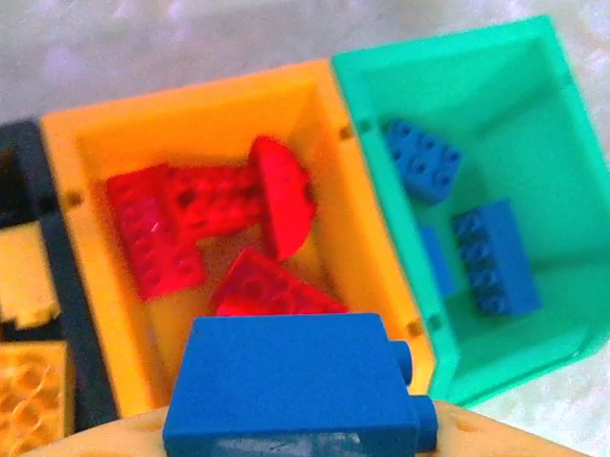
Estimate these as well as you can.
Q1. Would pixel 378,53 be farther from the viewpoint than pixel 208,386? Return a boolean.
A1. true

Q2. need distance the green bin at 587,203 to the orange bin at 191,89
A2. 198 mm

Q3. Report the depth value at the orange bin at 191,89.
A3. 193 mm

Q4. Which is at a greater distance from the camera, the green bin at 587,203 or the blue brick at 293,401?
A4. the green bin

